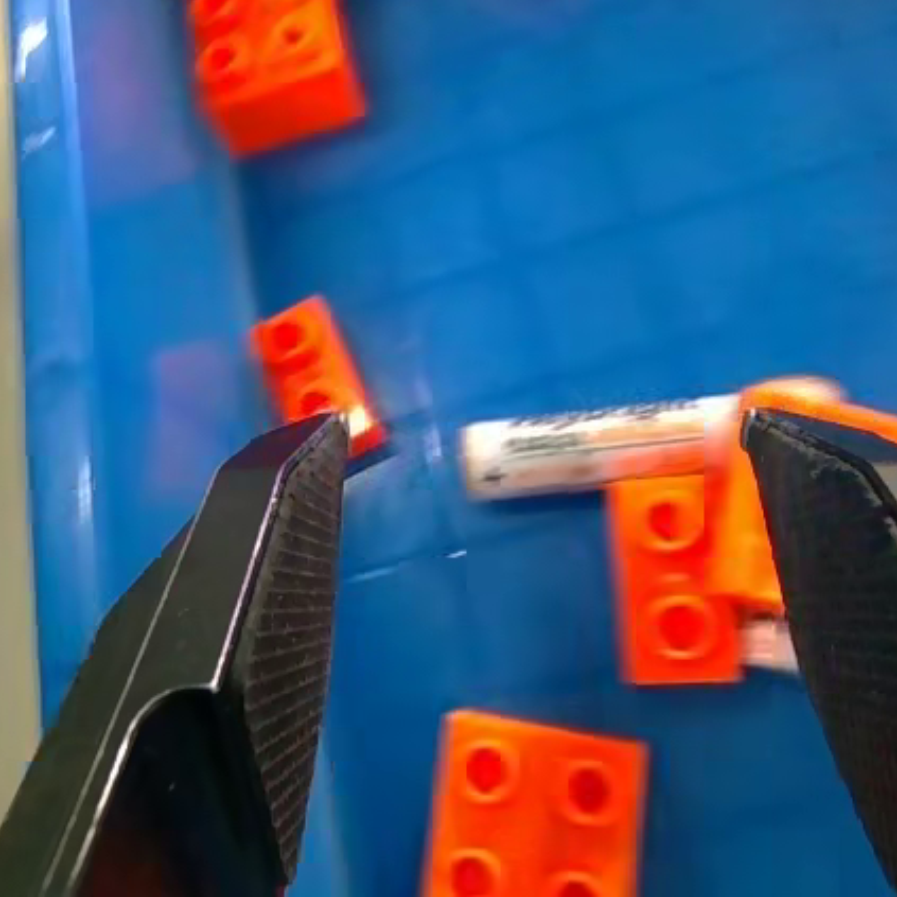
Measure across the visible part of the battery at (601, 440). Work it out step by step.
Physical size ≈ 1.3 cm
Edge pixels: (598, 410), (605, 482)
Size in the image = √((605 - 598)² + (482 - 410)²) = 72 px
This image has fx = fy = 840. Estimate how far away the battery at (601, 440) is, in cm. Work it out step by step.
Distance = focal length × physical size / size in the image = 840 × 1.3 / 72 = 15.2 cm
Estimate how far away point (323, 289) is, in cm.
17.8
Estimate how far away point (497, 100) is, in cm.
18.5
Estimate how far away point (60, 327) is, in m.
0.111
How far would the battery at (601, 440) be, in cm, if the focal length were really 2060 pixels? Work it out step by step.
Distance = focal length × physical size / size in the image = 2060 × 1.3 / 72 = 37.2 cm
